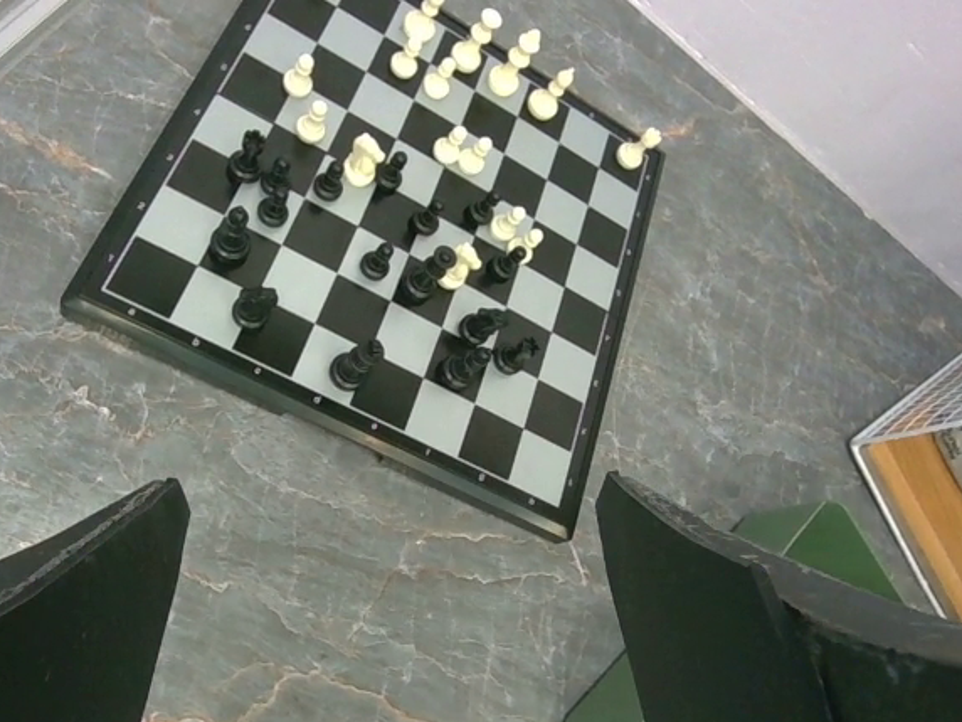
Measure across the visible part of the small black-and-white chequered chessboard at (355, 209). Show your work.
Physical span ≈ 28.0 cm
Edges: (168, 123), (620, 332)
Span in the image = √((620 - 168)² + (332 - 123)²) = 498 px
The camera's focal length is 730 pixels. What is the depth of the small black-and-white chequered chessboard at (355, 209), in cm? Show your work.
Distance from the camera = focal length · physical span / span in the image = 730 · 28.0 / 498 = 41.0 cm
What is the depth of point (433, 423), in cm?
37.8
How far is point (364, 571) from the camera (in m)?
0.362
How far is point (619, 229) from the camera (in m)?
0.462
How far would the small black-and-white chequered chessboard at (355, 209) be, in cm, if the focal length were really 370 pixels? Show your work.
Distance from the camera = focal length · physical span / span in the image = 370 · 28.0 / 498 = 20.8 cm
